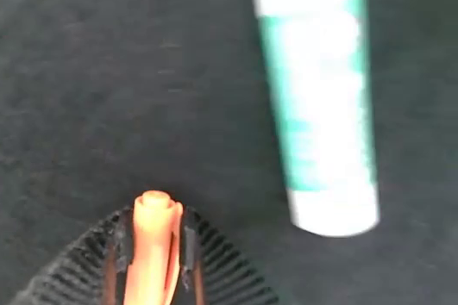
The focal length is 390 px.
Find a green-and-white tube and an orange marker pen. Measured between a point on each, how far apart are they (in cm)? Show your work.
Green-and-white tube: pixel (320, 100), depth ≈ 10.7 cm
Orange marker pen: pixel (142, 279), depth ≈ 12.2 cm
Difference across the image ≈ 7.3 cm
Depth difference = 12.2 − 10.7 = 1.5 cm
Distance = √(difference across the image² + depth difference²) = √(7.3² + 1.5²) = 7.5 cm
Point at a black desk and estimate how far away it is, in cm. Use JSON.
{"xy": [36, 100], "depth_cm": 11.6}
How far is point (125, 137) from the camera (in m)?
0.120
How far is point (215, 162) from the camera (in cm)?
12.2
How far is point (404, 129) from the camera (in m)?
0.119
